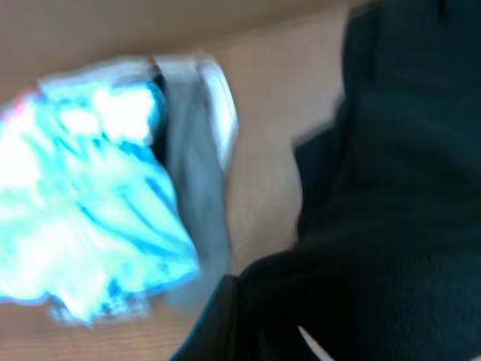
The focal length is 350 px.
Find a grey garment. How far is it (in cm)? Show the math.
Location: (192, 164)
Opposite edges: (197, 306), (199, 77)
Span in the image = √((199 - 197)² + (306 - 77)²) = 229 px
Physical span ≈ 26.0 cm
Depth = focal length × physical span / span in the image = 350 × 26.0 / 229 = 39.7 cm
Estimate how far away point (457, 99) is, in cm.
37.6
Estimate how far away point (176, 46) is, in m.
0.490
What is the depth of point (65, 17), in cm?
39.3
